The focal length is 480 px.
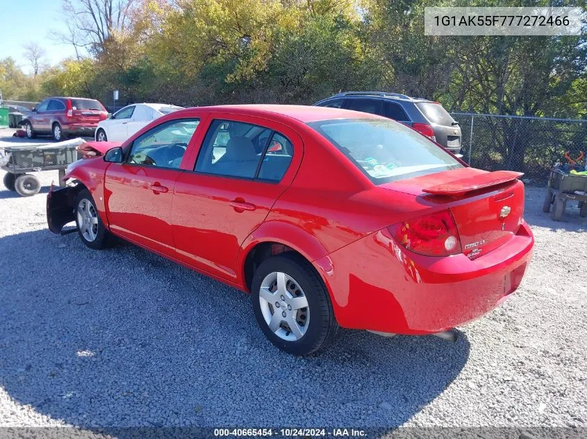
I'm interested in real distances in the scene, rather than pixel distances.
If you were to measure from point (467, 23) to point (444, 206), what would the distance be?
42.3ft

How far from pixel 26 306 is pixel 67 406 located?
1663 mm

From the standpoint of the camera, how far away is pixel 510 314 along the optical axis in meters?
4.14

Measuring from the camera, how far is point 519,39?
12.7 metres

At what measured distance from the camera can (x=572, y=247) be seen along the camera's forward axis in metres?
6.32

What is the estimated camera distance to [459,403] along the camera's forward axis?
2953 mm

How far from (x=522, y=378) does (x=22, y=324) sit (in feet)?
12.4

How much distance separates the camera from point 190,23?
21766 mm

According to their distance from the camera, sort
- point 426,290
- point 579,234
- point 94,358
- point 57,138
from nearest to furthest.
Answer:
1. point 426,290
2. point 94,358
3. point 579,234
4. point 57,138

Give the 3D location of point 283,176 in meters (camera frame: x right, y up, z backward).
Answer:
(-0.07, 0.31, -3.44)

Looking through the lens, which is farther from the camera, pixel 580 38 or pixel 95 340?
pixel 580 38

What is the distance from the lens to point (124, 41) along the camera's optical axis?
108 ft

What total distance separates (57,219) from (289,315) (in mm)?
3898

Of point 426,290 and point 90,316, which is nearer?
point 426,290

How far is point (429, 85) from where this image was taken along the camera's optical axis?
52.1 feet

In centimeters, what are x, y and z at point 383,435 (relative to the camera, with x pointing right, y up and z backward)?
(51, -121, -268)

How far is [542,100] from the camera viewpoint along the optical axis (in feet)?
42.7

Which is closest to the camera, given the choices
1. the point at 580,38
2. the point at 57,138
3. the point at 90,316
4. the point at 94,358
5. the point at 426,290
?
the point at 426,290

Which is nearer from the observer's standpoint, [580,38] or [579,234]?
[579,234]

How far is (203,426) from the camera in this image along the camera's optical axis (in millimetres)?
2730

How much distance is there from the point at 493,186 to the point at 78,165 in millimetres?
4529

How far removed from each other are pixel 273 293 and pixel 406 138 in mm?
1703

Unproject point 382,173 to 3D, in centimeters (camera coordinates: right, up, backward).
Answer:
(61, 32, -326)
